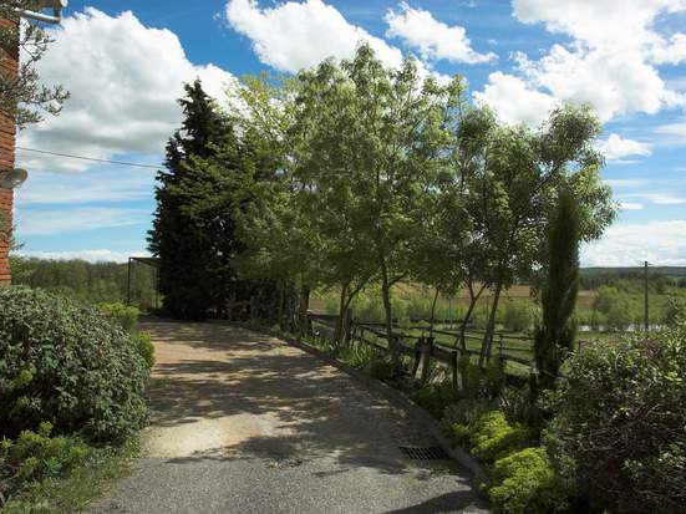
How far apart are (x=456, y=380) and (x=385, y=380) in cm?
262

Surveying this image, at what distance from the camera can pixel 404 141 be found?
36.9 feet

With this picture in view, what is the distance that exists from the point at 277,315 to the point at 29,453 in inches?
748

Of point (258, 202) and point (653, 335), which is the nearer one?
point (653, 335)

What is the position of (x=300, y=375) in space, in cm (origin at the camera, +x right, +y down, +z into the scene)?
(-86, 242, 1233)

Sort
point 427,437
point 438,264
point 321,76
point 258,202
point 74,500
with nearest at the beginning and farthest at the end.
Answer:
point 74,500
point 427,437
point 438,264
point 321,76
point 258,202

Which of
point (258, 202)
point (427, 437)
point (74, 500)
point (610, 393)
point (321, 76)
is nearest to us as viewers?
point (610, 393)

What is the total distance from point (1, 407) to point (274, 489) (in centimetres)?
256

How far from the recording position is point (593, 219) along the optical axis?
8.68 m

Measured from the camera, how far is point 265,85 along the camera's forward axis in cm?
2075

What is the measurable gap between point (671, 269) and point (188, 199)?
19170 mm

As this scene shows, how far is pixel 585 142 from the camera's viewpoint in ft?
28.9

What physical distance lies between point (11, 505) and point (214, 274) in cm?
2015

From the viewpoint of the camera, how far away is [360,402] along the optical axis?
9.74 metres

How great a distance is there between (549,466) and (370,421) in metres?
3.79

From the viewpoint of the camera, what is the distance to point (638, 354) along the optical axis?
416 centimetres

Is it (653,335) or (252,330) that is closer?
(653,335)

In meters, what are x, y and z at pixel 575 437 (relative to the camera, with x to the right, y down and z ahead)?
(1.65, 1.28, 4.20)

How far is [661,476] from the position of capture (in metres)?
3.37

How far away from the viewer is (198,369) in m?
12.6

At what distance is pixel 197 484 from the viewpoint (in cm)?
548

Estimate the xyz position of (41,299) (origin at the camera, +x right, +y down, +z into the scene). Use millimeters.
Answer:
(-3101, 435, 6277)

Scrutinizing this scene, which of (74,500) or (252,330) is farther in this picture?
(252,330)
